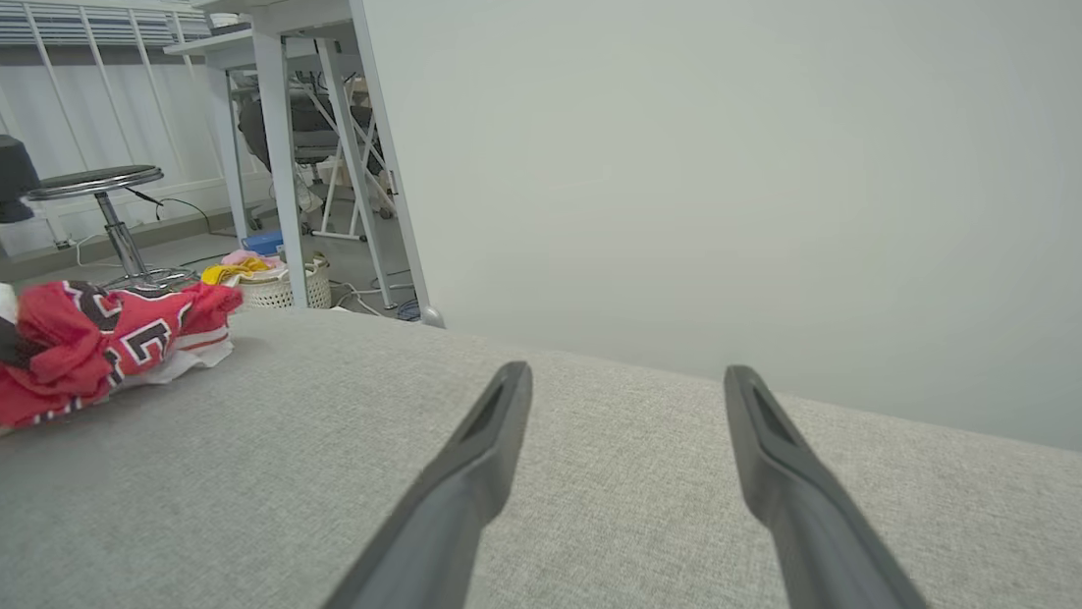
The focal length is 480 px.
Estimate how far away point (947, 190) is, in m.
0.400
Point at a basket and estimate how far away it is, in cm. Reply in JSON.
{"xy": [277, 289], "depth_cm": 129.8}
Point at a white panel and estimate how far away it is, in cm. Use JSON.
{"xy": [770, 177], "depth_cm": 46.1}
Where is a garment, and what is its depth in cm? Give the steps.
Location: (91, 351)
Edge pixels: (90, 284), (120, 388)
Size in the image = √((120 - 90)² + (388 - 284)²) = 108 px
Real size ≈ 7.0 cm
Depth = focal length × real size / size in the image = 480 × 7.0 / 108 = 31.1 cm
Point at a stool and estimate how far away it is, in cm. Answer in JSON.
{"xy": [95, 184], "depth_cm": 121.8}
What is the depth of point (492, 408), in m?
0.096
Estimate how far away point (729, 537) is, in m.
0.199
